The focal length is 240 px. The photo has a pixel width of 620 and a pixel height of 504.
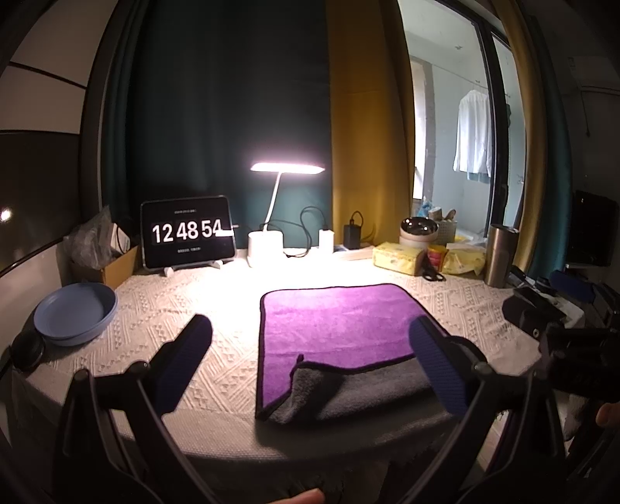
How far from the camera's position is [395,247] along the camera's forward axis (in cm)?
61.4

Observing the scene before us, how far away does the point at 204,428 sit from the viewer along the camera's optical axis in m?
0.174

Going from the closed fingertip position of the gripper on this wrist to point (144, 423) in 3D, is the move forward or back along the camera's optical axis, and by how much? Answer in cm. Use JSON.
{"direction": "back", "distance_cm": 9.0}

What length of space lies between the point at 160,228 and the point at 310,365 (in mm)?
501

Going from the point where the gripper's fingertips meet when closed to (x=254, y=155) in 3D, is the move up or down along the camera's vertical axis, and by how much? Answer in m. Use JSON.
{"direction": "up", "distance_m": 0.293}

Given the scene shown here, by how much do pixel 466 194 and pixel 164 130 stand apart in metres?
2.862

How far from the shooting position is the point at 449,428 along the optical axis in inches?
6.83

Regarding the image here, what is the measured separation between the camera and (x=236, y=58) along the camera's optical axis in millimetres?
475

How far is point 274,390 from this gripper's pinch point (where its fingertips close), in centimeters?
16.6

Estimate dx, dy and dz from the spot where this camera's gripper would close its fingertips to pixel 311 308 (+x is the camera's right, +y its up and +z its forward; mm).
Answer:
(6, -67, 283)

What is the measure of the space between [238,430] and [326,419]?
0.089 metres

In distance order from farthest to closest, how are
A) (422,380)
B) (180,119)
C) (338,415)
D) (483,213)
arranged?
(483,213) → (180,119) → (422,380) → (338,415)

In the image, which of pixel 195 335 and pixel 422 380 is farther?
pixel 422 380

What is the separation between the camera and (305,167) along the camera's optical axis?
49.1cm

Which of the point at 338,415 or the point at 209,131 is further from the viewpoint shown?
the point at 209,131

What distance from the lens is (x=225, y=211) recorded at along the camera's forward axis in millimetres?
615

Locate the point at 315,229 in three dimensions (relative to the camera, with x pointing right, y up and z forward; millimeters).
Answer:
(21, 64, 695)

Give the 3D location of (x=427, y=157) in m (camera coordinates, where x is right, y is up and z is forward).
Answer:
(1.271, 0.998, 2.147)

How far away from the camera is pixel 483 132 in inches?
53.44

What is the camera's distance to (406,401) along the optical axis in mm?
208

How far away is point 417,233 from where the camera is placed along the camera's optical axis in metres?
0.649

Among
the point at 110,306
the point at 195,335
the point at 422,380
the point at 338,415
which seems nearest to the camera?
the point at 195,335

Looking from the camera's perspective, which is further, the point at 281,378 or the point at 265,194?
the point at 265,194

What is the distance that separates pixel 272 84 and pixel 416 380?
706mm

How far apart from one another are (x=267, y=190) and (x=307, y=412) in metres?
0.561

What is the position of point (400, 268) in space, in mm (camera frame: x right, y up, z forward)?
(234, -44, 570)

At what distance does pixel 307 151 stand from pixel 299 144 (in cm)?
3.0
